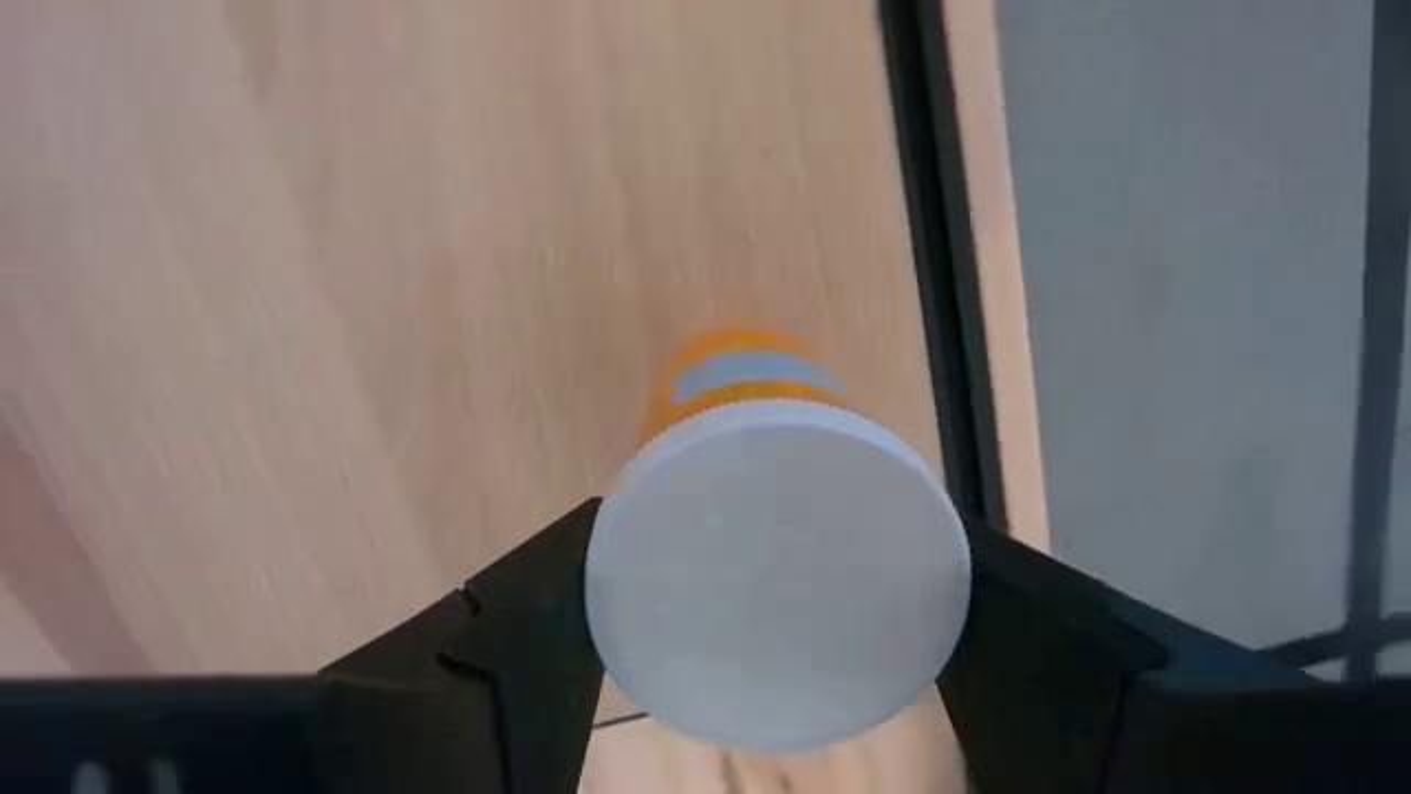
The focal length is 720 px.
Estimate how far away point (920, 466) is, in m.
0.08
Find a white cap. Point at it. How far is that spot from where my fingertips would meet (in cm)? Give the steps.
Where the fingertips would meet: pixel (768, 524), depth ≈ 10.9 cm
White cap: pixel (777, 576), depth ≈ 8.3 cm
Ahead = object depth − fingertip depth = 8.3 − 10.9 = -2.6 cm
Right of the fingertips ≈ -0.2 cm
Down from the fingertips ≈ 0.2 cm
Distance = √(ahead² + right² + down²) = √((-2.6)² + (-0.2)² + 0.2²) = 2.6 cm
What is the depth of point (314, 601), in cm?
17.6
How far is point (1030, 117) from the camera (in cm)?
98.9
